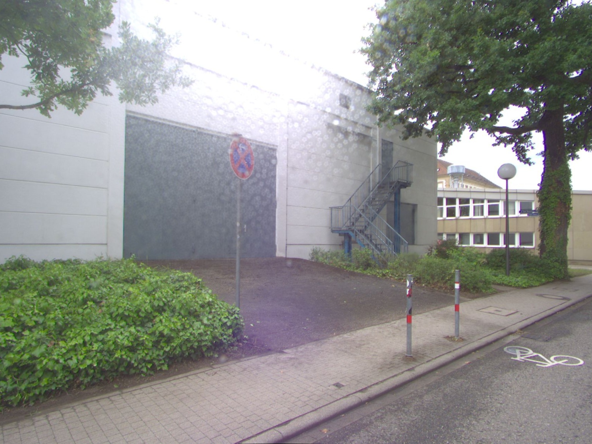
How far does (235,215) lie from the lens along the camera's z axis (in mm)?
12965

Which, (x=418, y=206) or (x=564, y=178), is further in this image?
(x=418, y=206)

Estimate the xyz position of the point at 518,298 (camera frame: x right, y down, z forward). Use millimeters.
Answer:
(5795, 1928, 9784)

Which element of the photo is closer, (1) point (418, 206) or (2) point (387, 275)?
(2) point (387, 275)

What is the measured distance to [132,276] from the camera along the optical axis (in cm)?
592

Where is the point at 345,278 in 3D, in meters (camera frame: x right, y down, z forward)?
(1.42, 1.57, 10.54)

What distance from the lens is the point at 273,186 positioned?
1425 centimetres

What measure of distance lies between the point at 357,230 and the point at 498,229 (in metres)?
20.6

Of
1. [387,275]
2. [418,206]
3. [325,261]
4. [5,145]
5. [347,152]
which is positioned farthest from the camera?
[418,206]

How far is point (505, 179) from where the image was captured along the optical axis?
1274 cm

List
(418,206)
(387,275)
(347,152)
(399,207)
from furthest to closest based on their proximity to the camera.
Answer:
(418,206), (399,207), (347,152), (387,275)

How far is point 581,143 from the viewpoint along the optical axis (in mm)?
18949

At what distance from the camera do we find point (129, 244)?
10.4 m

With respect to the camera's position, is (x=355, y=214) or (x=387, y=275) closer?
(x=387, y=275)

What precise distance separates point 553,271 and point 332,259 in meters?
8.06

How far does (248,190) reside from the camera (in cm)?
1341

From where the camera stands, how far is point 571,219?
14047 mm

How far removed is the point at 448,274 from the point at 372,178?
9017mm

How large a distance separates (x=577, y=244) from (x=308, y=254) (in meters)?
24.2

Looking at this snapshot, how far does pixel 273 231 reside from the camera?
46.6 feet

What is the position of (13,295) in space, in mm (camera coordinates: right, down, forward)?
(-3108, 770, 3823)

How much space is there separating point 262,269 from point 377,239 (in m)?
6.36

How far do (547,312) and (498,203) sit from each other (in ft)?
90.1
